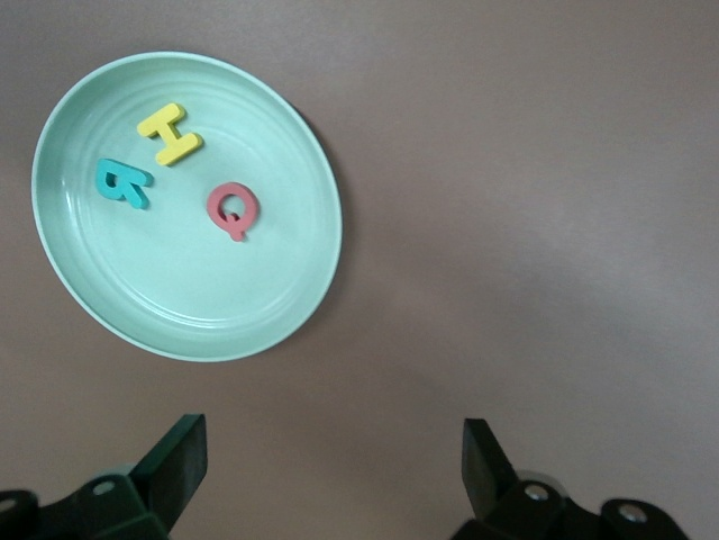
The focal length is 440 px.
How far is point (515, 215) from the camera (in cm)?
29.9
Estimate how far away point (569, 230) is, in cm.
30.1
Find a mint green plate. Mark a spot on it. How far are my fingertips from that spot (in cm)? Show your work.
Where the fingertips would meet: at (335, 439), depth ~ 16.4 cm
Mint green plate: at (226, 325), depth ~ 31.6 cm
Forward = object depth - fingertip depth = 31.6 - 16.4 = 15.2 cm
Right of the fingertips ~ -8.9 cm
Down from the fingertips ~ -2.5 cm
Total distance = sqrt(forward**2 + right**2 + down**2) = sqrt(15.2**2 + (-8.9)**2 + (-2.5)**2) = 17.8 cm
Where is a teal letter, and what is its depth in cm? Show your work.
Position in the image: (121, 183)
Edge pixels: (117, 199), (129, 165)
Size in pixels = sqrt((129 - 117)**2 + (199 - 165)**2) = 36 px
True size ~ 2.5 cm
Distance from the camera = focal length * true size / size in pixels = 440 * 2.5 / 36 = 30.6 cm
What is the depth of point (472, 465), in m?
0.14
